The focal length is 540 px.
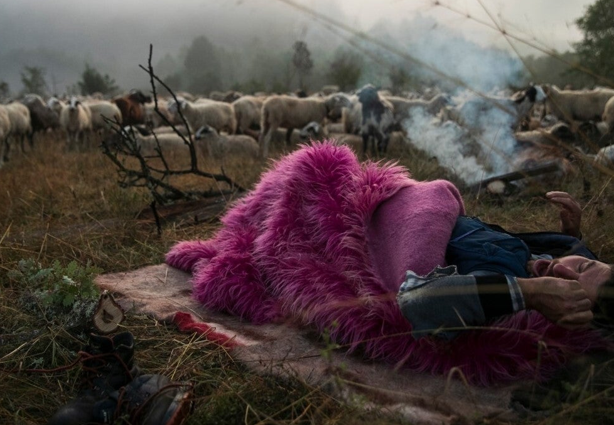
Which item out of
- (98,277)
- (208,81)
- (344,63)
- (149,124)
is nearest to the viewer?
(98,277)

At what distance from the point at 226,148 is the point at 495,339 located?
32.6 ft

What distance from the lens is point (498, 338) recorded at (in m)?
2.04

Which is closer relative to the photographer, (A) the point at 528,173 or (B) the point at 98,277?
(B) the point at 98,277

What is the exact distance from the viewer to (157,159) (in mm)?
9159

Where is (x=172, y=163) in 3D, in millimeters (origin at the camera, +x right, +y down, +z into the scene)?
(-2066, -758, 8439)

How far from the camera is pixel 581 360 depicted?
1919 mm

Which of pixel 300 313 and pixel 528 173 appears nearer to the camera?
pixel 300 313

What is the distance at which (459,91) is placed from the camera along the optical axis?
13.1m

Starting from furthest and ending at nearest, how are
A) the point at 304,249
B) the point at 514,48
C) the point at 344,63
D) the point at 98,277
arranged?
the point at 344,63, the point at 98,277, the point at 304,249, the point at 514,48

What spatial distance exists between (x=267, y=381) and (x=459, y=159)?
15.4 ft

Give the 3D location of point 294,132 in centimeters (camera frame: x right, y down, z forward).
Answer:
(-30, -201, 1349)

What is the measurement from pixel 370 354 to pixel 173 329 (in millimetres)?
992

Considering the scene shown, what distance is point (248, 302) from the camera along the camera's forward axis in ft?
9.29

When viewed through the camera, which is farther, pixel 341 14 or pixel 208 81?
pixel 208 81

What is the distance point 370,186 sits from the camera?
2.65m

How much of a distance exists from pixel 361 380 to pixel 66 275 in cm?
153

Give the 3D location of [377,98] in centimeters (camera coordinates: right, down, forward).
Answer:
(133, -214, 1007)

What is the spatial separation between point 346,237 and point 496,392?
93 centimetres

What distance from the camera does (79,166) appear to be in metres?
7.60

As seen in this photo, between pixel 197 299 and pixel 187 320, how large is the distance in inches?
13.9

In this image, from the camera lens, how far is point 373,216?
2599 mm

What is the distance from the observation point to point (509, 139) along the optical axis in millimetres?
6003
